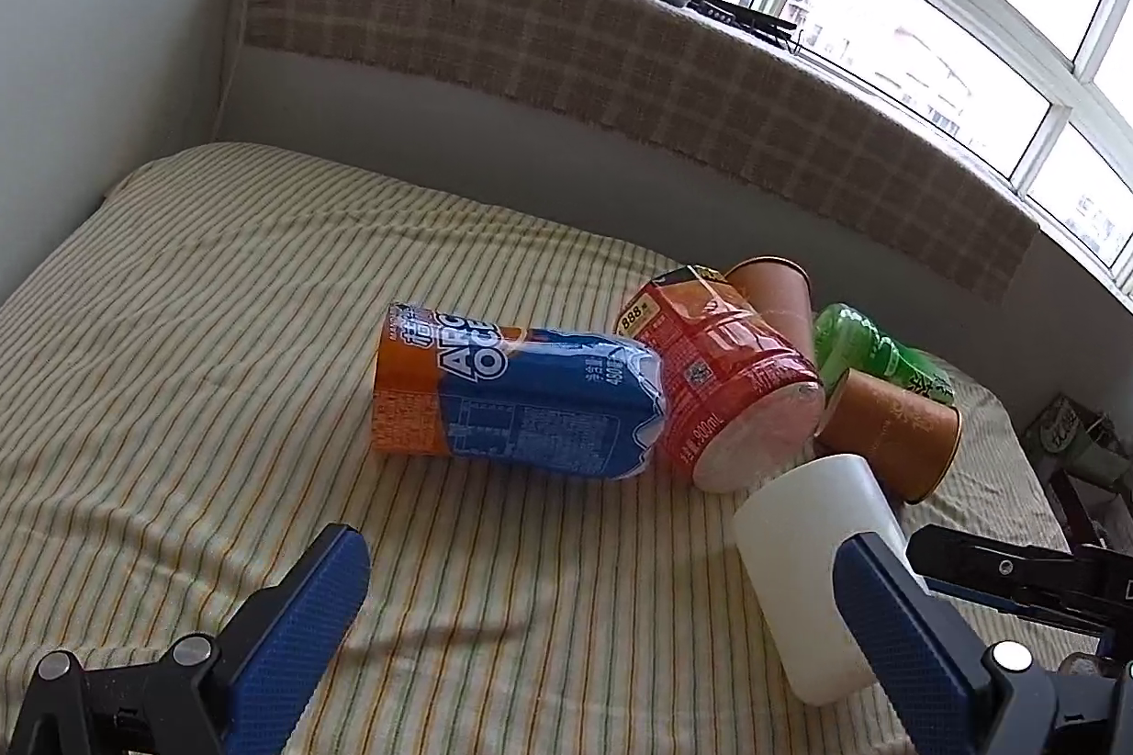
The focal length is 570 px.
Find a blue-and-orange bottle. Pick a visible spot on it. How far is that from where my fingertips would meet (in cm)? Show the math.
Where the fingertips would meet: at (594, 520), depth ≈ 13.1 cm
Blue-and-orange bottle: at (521, 400), depth ≈ 21.7 cm
Forward = object depth - fingertip depth = 21.7 - 13.1 = 8.6 cm
Right of the fingertips ≈ -2.9 cm
Down from the fingertips ≈ -2.4 cm
Distance = √(forward² + right² + down²) = √(8.6² + (-2.9)² + (-2.4)²) = 9.4 cm
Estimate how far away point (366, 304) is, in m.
0.301
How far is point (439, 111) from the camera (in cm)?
47.8
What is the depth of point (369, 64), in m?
0.445
